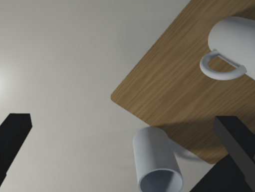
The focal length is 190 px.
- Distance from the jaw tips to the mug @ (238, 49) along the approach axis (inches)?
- Close to 5.4 inches.
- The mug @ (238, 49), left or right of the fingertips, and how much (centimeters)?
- 15.0 centimeters right, more or less.
